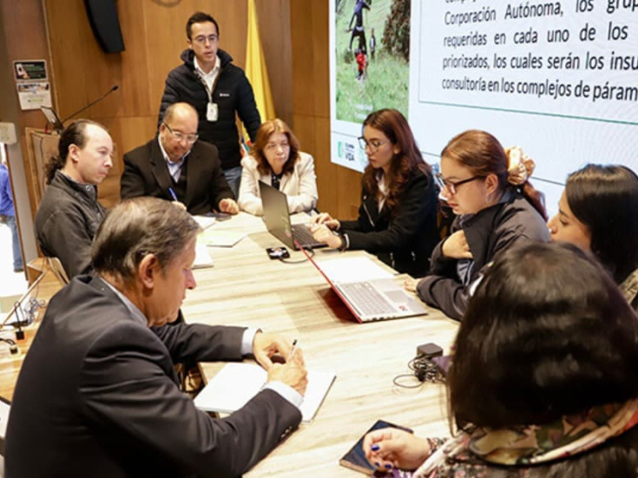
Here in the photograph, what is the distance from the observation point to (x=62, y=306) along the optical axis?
1172 millimetres

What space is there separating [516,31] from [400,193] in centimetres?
92

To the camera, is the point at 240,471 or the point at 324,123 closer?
the point at 240,471

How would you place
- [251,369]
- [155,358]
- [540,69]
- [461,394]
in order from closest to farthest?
1. [461,394]
2. [155,358]
3. [251,369]
4. [540,69]

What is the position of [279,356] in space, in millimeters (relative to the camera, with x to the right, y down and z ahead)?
(-107, 320, 1603)

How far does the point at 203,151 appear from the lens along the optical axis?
3550mm

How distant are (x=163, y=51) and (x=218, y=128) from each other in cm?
173

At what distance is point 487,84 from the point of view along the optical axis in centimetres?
297

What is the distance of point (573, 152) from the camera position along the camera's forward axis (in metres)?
2.43

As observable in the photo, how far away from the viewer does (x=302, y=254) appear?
260cm

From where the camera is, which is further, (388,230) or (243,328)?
(388,230)

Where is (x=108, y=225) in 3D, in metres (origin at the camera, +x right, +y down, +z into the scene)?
(-0.45, -0.03, 1.25)

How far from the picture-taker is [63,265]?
7.95ft

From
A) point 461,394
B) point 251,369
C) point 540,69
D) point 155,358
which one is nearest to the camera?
point 461,394

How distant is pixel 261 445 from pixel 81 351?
0.41 metres

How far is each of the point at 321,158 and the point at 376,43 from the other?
140 centimetres

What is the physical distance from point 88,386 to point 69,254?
148 cm

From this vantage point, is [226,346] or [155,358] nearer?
[155,358]

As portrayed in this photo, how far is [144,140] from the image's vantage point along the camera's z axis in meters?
5.79

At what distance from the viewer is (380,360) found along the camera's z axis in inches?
62.7

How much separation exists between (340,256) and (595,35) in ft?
4.36

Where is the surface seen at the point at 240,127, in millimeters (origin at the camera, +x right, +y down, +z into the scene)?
(-811, -1149, 6024)

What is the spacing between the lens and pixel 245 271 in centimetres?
240
